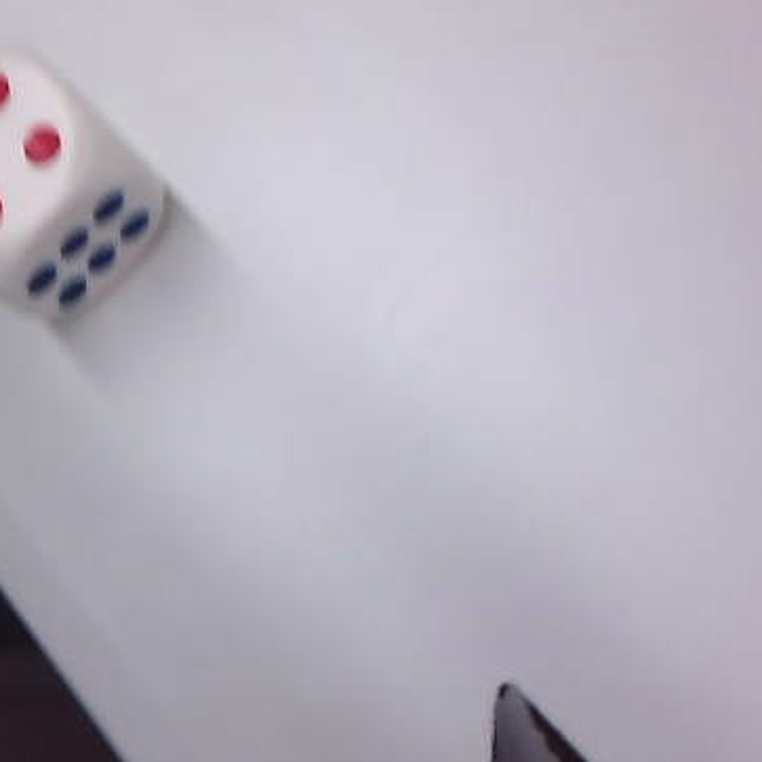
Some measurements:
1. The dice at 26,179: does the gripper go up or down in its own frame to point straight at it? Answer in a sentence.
In the gripper's own frame, pointing straight at the dice at 26,179 requires the gripper to move down.
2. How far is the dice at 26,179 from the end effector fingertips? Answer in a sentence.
The straight-line distance between the gripper tips and the dice at 26,179 is 29 cm.
